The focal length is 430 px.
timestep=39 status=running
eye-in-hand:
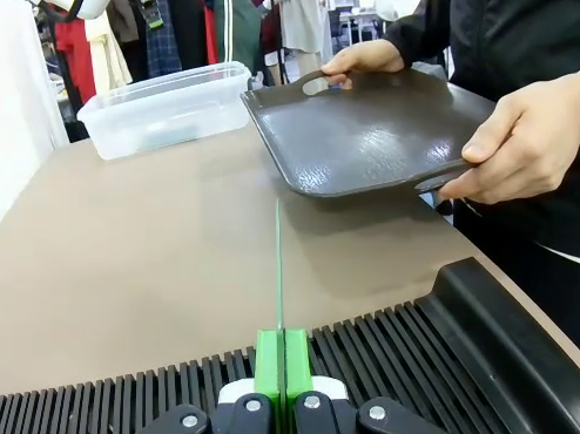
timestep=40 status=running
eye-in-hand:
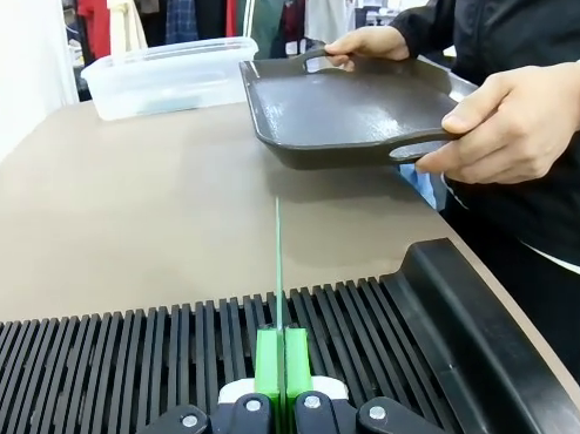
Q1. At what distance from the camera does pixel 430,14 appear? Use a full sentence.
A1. Seen from the camera, pixel 430,14 lies at a depth of 0.551 meters.

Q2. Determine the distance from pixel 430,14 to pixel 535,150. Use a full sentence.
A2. Going straight from pixel 430,14 to pixel 535,150 covers 0.383 meters.

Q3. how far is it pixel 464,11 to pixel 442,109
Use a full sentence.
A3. The 3D distance between pixel 464,11 and pixel 442,109 comes to 0.126 meters.

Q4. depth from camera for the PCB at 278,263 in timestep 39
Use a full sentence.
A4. From the lens, the PCB at 278,263 in timestep 39 is about 0.379 meters away.

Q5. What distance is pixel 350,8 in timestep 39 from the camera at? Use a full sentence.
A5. In camera coordinates, pixel 350,8 in timestep 39 has a depth of 6.158 meters.

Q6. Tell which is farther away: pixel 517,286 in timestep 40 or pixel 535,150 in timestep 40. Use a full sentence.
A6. Between pixel 517,286 in timestep 40 and pixel 535,150 in timestep 40, the more distant from the lens is pixel 517,286 in timestep 40.

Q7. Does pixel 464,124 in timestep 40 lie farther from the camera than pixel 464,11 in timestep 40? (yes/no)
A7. no

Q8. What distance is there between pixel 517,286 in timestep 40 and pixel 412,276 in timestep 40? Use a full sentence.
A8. The Euclidean distance from pixel 517,286 in timestep 40 to pixel 412,276 in timestep 40 measures 0.225 meters.

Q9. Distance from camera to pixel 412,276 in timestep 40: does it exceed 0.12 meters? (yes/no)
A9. yes

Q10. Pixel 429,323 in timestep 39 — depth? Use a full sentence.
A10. Pixel 429,323 in timestep 39 is at a depth of 0.289 meters.

